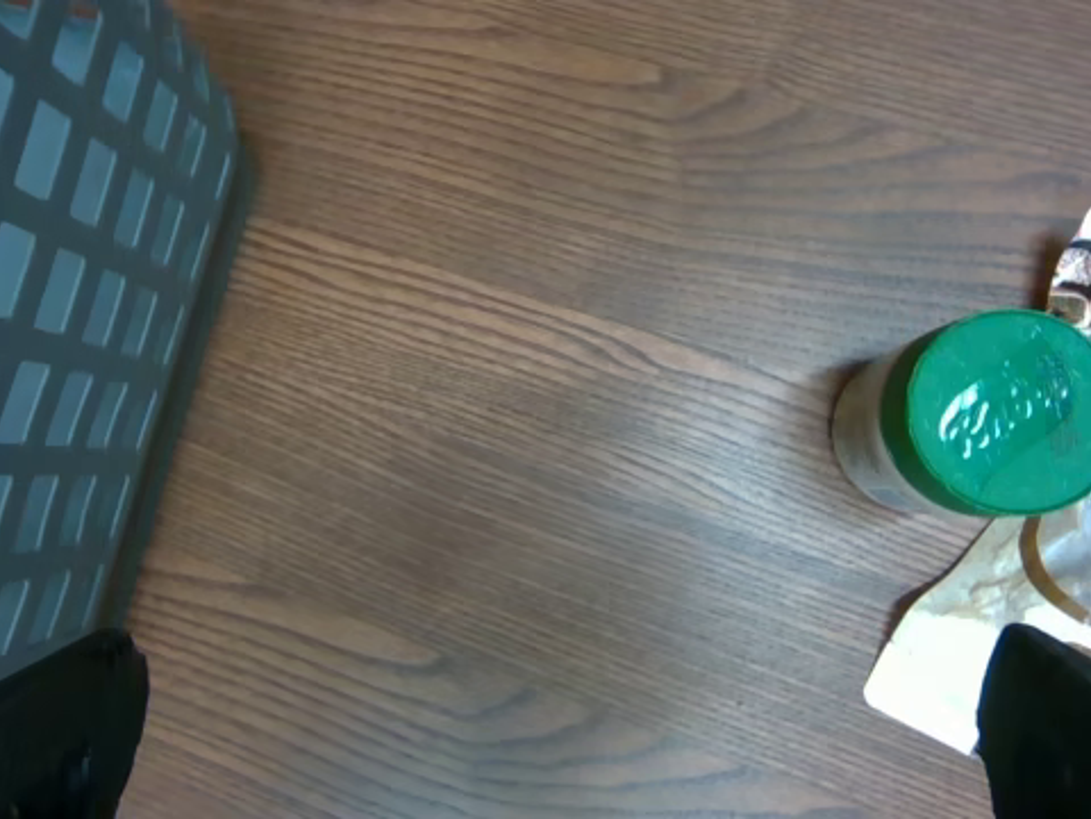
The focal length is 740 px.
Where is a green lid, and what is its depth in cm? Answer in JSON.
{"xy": [1003, 406], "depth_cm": 22.7}
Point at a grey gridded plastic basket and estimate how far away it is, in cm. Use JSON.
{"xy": [28, 169], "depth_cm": 20.2}
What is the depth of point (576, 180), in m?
0.339
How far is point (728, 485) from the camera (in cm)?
31.6
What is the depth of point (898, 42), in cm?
33.2
